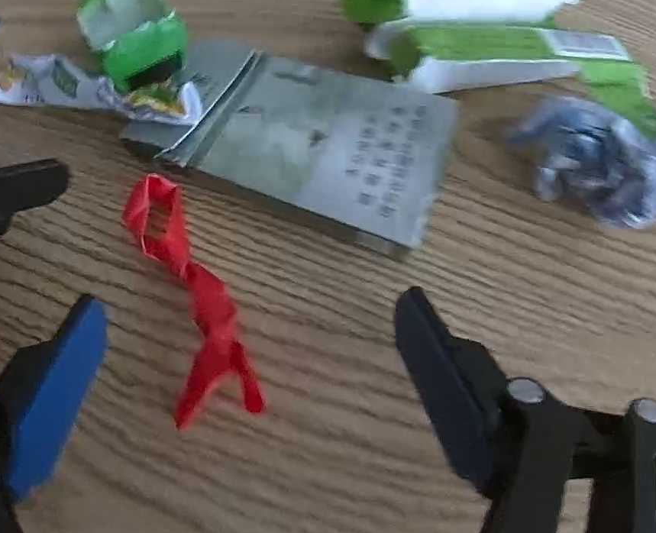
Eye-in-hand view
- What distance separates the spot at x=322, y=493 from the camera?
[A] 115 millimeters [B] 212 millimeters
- A
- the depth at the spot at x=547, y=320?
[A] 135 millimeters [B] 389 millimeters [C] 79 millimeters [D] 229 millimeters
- A
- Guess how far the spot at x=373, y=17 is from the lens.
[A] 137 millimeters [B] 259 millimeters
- A
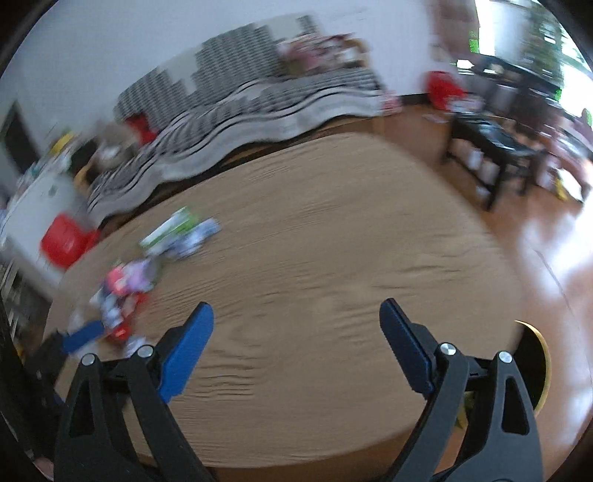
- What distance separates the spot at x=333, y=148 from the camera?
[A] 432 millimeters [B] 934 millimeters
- A
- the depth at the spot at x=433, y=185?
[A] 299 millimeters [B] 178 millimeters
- A
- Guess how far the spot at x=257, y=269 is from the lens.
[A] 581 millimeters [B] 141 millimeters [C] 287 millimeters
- C
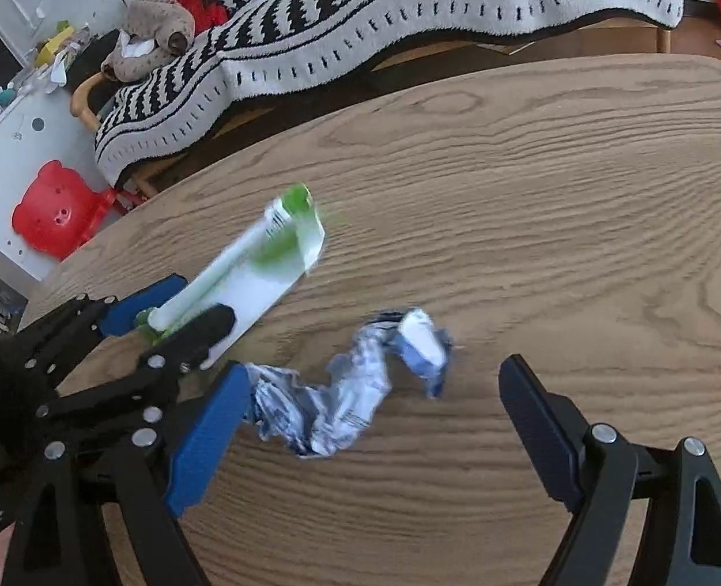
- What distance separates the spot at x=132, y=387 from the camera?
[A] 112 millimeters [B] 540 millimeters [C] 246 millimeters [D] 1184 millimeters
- A
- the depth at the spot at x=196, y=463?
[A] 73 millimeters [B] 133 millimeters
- A
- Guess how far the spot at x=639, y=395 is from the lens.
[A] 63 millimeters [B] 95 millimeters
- B
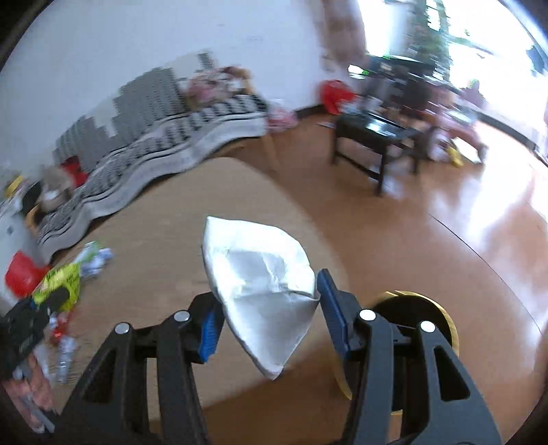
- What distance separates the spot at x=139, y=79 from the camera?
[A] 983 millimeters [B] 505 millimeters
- A
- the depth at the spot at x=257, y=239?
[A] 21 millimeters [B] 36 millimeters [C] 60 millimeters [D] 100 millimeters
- D
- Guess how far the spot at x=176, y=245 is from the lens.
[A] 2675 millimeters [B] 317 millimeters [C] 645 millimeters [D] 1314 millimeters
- B
